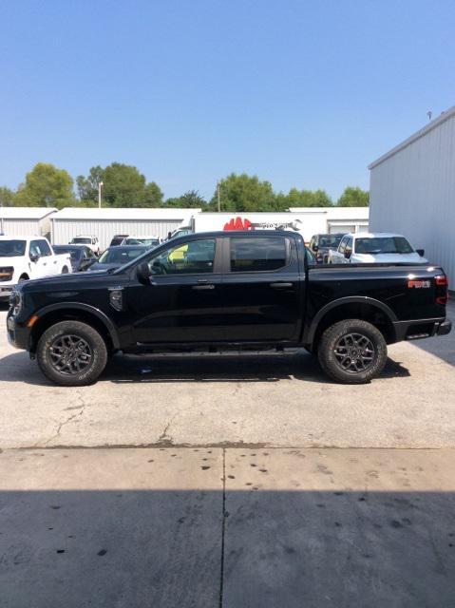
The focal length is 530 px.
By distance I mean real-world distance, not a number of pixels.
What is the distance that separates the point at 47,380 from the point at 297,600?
4.96 meters

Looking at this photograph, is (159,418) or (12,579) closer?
(12,579)

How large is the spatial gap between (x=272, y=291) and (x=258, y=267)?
1.17 ft

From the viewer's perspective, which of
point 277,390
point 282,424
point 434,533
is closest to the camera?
point 434,533

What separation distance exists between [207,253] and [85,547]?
3.97 meters

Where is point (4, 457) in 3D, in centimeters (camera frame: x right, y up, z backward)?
(-187, -129, -448)

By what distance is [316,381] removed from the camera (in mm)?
6617

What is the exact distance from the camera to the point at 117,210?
4722 centimetres

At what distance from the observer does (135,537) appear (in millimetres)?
3275

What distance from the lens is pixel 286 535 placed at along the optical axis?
3270 millimetres

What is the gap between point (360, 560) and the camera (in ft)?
9.92

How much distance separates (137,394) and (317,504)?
303 cm

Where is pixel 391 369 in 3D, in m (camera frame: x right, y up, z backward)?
(2.24, -0.89, -7.29)

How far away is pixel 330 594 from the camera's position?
2748 mm

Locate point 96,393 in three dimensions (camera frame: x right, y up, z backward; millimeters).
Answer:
(-1528, -1046, -6227)

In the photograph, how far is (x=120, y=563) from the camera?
301 cm

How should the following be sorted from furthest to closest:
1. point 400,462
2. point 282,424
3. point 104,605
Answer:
point 282,424
point 400,462
point 104,605

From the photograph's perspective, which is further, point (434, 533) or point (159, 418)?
point (159, 418)

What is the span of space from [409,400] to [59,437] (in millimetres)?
3693

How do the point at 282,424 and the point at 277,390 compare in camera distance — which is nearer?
the point at 282,424

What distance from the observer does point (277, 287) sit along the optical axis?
6.36 metres

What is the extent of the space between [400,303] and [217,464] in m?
3.33

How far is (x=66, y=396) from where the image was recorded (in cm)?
616
